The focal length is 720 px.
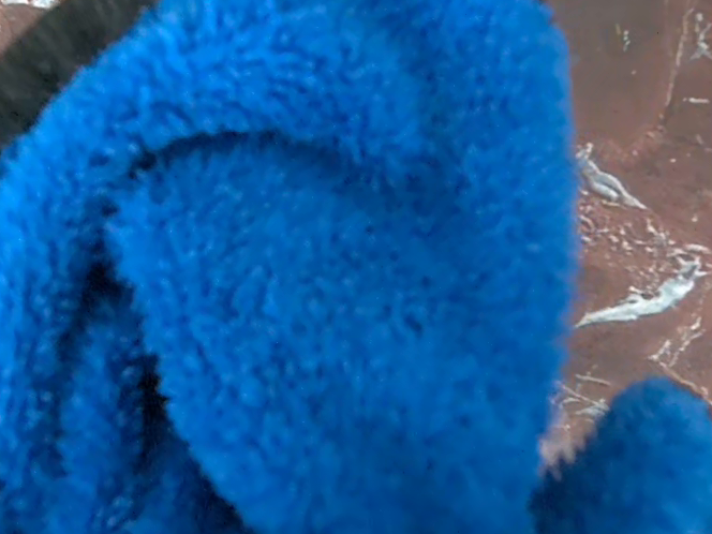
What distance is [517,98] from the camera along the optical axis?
0.073 m

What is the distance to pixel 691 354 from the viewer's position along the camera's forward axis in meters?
0.215

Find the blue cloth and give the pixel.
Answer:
(286, 399)

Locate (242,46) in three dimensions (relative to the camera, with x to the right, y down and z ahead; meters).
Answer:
(-0.011, -0.019, 0.067)

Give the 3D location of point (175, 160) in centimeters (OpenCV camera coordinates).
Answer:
(-1.8, -1.0, 6.9)

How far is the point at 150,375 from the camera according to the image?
0.237ft

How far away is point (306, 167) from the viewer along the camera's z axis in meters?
0.070

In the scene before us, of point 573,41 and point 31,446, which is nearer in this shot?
point 31,446

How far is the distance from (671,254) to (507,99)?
6.26 inches

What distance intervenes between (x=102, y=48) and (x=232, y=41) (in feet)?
0.046

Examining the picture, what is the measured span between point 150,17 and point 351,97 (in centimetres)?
2.1

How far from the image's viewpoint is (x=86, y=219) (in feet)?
0.225

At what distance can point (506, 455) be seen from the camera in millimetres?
62

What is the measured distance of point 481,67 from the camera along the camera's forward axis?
0.240 ft

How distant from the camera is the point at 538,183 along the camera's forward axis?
0.071 meters
